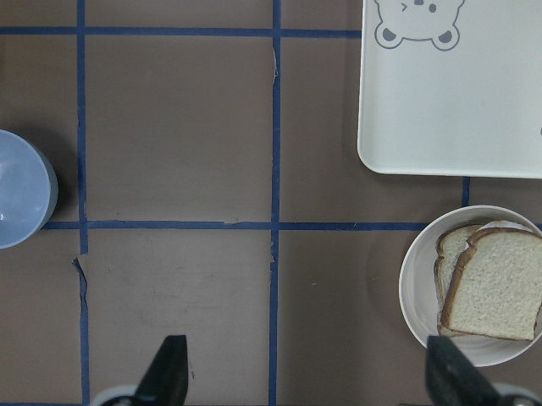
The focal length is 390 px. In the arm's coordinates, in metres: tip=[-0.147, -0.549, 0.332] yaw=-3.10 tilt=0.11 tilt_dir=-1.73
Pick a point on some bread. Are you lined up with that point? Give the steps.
Bread: at (494, 298)
Where the gripper would land: (280, 247)
Gap right in the image ≈ 0.253 m
Gap up in the image ≈ -0.063 m
Image right, in the arm's axes = (cos(yaw), sin(yaw)) = (cos(-3.10), sin(-3.10)) = (-0.999, -0.042)
Image up, in the arm's axes = (-sin(yaw), cos(yaw)) = (0.042, -0.999)
Move = gap right × image right + gap up × image up = 0.253 × (-0.999, -0.042) + (-0.063) × (0.042, -0.999) = (-0.255, 0.052) m
Target = tip + move = (-0.147, -0.549) + (-0.255, 0.052) = (-0.402, -0.497) m
Distance to move = √((-0.255)² + 0.052²) = 0.260 m
Lined up (within 0.02 m)? 0.260 ≥ 0.02, so no
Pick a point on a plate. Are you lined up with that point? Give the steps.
Plate: at (484, 351)
Where the gripper would land: (280, 247)
Gap right in the image ≈ 0.256 m
Gap up in the image ≈ -0.137 m
Image right, in the arm's axes = (cos(yaw), sin(yaw)) = (cos(-3.10), sin(-3.10)) = (-0.999, -0.042)
Image up, in the arm's axes = (-sin(yaw), cos(yaw)) = (0.042, -0.999)
Move = gap right × image right + gap up × image up = 0.256 × (-0.999, -0.042) + (-0.137) × (0.042, -0.999) = (-0.261, 0.126) m
Target = tip + move = (-0.147, -0.549) + (-0.261, 0.126) = (-0.408, -0.423) m
Distance to move = √((-0.261)² + 0.126²) = 0.290 m
Lined up (within 0.02 m)? 0.290 ≥ 0.02, so no
